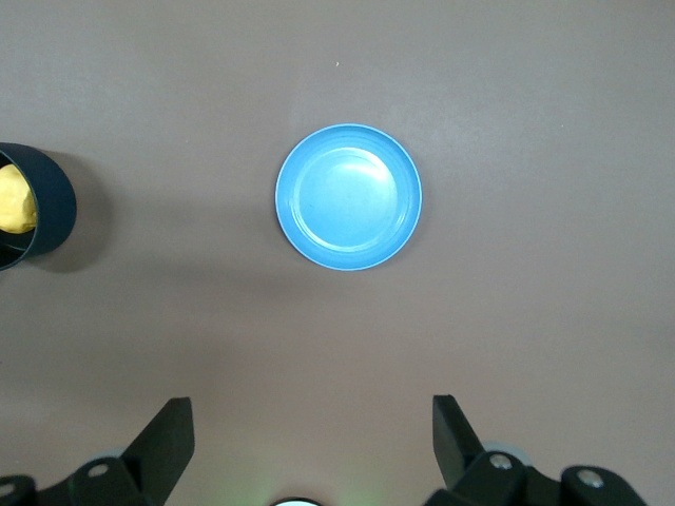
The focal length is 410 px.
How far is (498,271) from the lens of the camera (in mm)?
589

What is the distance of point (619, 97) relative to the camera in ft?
1.77

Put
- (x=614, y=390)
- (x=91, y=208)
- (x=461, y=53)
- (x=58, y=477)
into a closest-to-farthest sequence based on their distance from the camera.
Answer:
(x=461, y=53)
(x=91, y=208)
(x=614, y=390)
(x=58, y=477)

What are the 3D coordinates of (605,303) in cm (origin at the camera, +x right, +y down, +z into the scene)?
(39.1, 7.1, 59.5)

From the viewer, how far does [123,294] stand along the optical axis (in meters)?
0.61

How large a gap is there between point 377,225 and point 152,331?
1.229ft

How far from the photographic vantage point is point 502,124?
0.55 m

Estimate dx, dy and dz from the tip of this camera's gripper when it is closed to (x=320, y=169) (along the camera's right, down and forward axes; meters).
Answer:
(-0.017, -0.177, 0.398)

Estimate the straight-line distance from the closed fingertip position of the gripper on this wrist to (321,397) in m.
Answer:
0.50

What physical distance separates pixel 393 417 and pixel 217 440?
0.28m

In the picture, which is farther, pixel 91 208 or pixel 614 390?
pixel 614 390

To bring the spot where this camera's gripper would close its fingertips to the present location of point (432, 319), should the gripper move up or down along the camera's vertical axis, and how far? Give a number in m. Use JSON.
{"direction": "down", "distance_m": 0.037}

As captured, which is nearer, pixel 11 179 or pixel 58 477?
pixel 11 179

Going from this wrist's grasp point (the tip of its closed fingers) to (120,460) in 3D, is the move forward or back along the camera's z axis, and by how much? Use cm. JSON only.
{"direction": "back", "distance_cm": 5.1}

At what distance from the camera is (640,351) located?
1.999 ft

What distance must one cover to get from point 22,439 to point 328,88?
731mm

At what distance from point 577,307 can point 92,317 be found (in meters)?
0.73

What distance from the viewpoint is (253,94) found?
54.8cm

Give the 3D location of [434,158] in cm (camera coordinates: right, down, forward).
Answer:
(12.9, -13.2, 56.0)

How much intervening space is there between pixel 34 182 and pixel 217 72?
27.3 centimetres

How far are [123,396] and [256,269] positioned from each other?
30.3 centimetres

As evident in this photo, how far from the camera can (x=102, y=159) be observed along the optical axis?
569 millimetres

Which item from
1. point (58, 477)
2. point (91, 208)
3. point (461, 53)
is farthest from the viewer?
point (58, 477)

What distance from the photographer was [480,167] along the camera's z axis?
561 mm

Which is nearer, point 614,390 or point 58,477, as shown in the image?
point 614,390

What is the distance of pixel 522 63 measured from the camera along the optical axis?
0.53 m

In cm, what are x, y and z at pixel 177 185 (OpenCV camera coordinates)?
(-22.9, -9.8, 57.4)
